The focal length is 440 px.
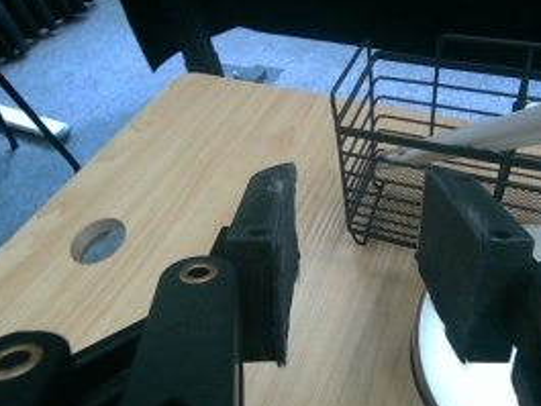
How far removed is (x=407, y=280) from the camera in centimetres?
32.5

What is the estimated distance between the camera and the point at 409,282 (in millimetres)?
323

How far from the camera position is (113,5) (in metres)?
2.248

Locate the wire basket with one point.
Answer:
[537, 188]

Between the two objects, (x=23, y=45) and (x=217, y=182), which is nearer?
(x=217, y=182)

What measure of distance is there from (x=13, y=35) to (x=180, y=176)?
196.0 cm

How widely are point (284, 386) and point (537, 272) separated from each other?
255 millimetres

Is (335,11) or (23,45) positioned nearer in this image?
(335,11)

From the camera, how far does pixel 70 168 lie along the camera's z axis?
1.474 meters

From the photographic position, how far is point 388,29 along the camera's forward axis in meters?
1.221

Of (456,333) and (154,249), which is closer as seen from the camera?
(456,333)

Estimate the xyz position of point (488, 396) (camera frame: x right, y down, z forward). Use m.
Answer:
(0.102, 0.091, 0.199)

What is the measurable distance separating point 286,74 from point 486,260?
63.60 inches

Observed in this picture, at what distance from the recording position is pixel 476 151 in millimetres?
221

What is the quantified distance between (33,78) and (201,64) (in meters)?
0.836

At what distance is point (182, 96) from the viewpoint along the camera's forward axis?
0.534m

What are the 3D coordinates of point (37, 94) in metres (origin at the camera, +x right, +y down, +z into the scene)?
(-0.902, -0.424, 1.817)

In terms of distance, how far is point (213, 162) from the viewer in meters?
0.450
